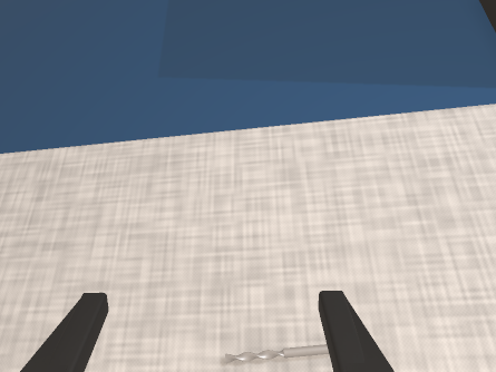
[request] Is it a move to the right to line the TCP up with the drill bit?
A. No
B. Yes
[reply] B
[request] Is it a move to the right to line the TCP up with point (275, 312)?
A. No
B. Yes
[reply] B
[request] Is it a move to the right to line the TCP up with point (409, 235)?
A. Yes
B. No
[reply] A
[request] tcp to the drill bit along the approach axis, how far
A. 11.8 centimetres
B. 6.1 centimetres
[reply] B
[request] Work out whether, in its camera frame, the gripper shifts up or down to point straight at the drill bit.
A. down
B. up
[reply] A
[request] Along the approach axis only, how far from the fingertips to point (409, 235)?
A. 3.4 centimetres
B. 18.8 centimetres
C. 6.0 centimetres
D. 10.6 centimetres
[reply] D
